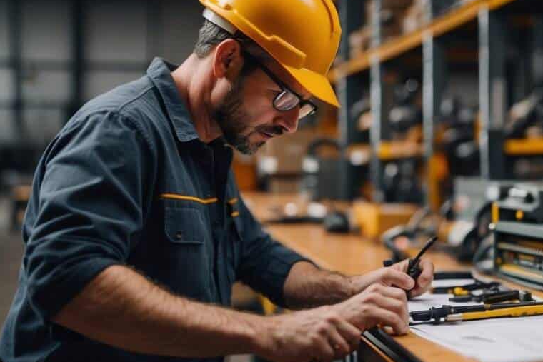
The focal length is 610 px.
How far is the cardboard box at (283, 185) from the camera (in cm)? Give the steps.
Endpoints: (268, 184), (301, 184)
Actual size: about 27.7 cm
Apparent size = 301 - 268 = 33 px
Distance from the camera = focal length * actual size / apparent size = 610 * 27.7 / 33 = 512.0 cm
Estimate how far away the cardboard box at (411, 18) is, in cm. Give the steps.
Endpoints: (412, 6), (412, 31)
Actual size: about 13.1 cm
Apparent size = 31 - 6 = 25 px
Distance from the camera = focal length * actual size / apparent size = 610 * 13.1 / 25 = 319.6 cm
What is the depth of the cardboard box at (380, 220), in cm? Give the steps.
Endpoints: (350, 208), (415, 213)
Actual size: about 28.9 cm
Apparent size = sqrt((415 - 350)^2 + (213 - 208)^2) = 65 px
Distance from the camera = focal length * actual size / apparent size = 610 * 28.9 / 65 = 271.2 cm
